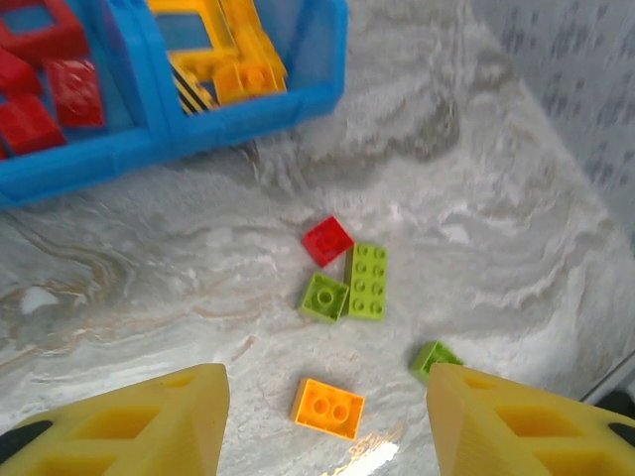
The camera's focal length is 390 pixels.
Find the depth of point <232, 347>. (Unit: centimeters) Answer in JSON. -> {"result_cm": 29.9}
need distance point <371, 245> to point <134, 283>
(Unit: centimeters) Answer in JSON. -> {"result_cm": 20.3}
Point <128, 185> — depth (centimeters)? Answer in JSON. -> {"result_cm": 31.3}
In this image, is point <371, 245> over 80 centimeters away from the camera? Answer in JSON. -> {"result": false}
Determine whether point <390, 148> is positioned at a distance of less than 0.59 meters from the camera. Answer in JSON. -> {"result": true}
